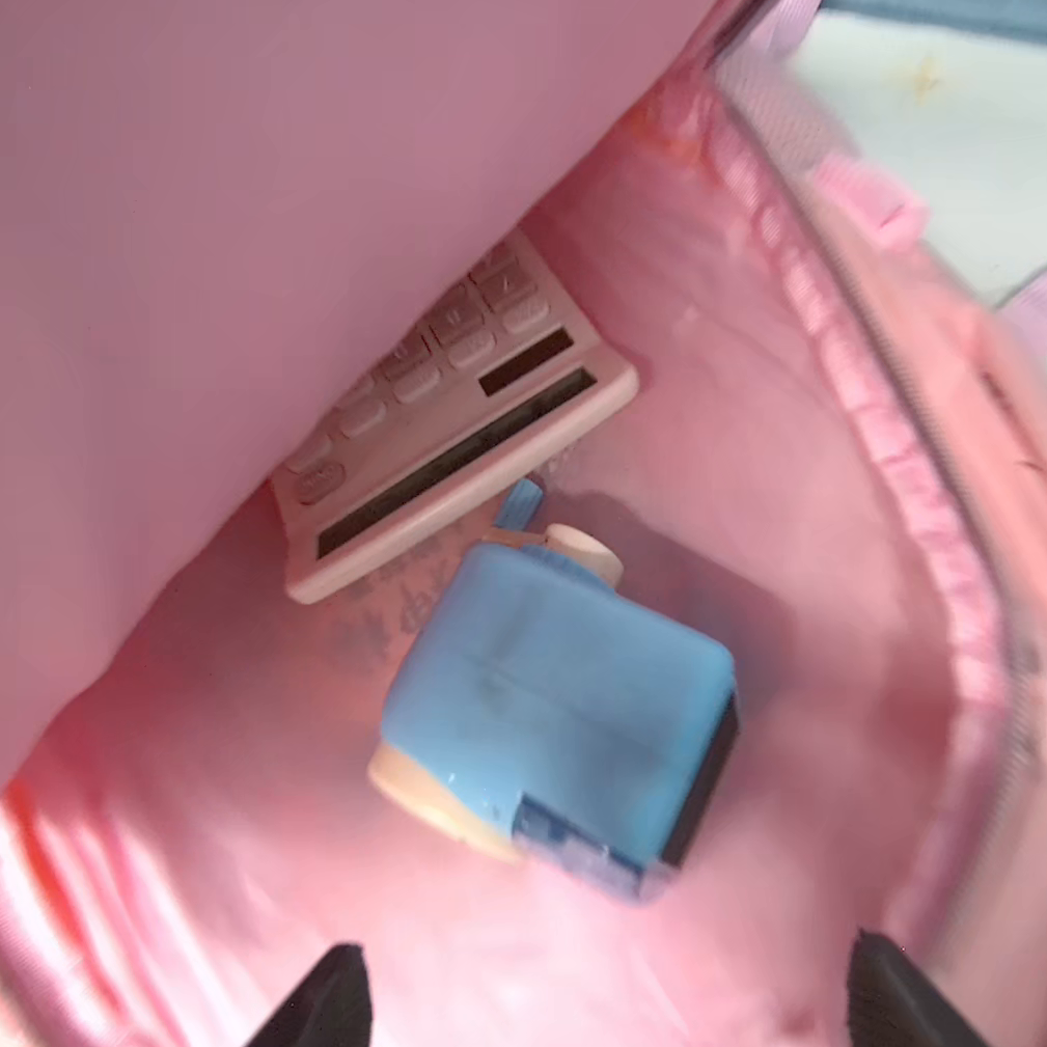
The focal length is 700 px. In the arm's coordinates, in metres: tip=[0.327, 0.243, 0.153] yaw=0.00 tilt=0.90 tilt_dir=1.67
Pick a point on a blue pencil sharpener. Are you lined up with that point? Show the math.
Blue pencil sharpener: at (557, 710)
Where the gripper would land if lowered vertically: (641, 942)
Offset right in the image ≈ -0.014 m
Offset up in the image ≈ 0.048 m
Image right, in the arm's axes = (cos(yaw), sin(yaw)) = (cos(0.00), sin(0.00)) = (1.000, 0.000)
Image up, in the arm's axes = (-sin(yaw), cos(yaw)) = (0.000, 1.000)
Move = offset right × image right + offset up × image up = -0.014 × (1.000, 0.000) + 0.048 × (0.000, 1.000) = (-0.014, 0.048) m
Goal = tip + move = (0.327, 0.243) + (-0.014, 0.048) = (0.313, 0.291) m
Length of the move = √((-0.014)² + 0.048²) = 0.050 m
Lined up (within 0.02 m)? 0.050 ≥ 0.02, so no
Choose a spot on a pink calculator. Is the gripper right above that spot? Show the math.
Pink calculator: at (479, 409)
Where the gripper would land if lowered vertically: (641, 942)
Offset right in the image ≈ -0.043 m
Offset up in the image ≈ 0.142 m
Image right, in the arm's axes = (cos(yaw), sin(yaw)) = (cos(0.00), sin(0.00)) = (1.000, 0.000)
Image up, in the arm's axes = (-sin(yaw), cos(yaw)) = (0.000, 1.000)
Move = offset right × image right + offset up × image up = -0.043 × (1.000, 0.000) + 0.142 × (0.000, 1.000) = (-0.043, 0.142) m
Goal = tip + move = (0.327, 0.243) + (-0.043, 0.142) = (0.284, 0.385) m
Length of the move = √((-0.043)² + 0.142²) = 0.148 m
Lined up (within 0.02 m)? 0.148 ≥ 0.02, so no
